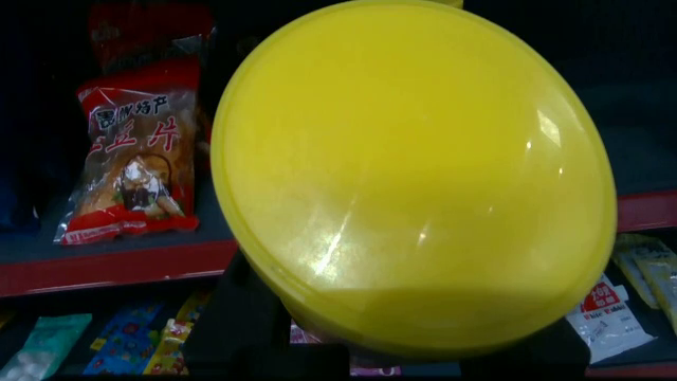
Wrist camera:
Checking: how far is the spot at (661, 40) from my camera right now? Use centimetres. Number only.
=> 56.7
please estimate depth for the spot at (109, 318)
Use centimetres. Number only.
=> 83.4
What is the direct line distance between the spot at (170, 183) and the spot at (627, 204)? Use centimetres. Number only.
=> 52.5
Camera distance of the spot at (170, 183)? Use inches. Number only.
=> 16.7
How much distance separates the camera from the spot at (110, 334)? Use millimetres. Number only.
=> 805
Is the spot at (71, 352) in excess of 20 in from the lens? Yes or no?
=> Yes
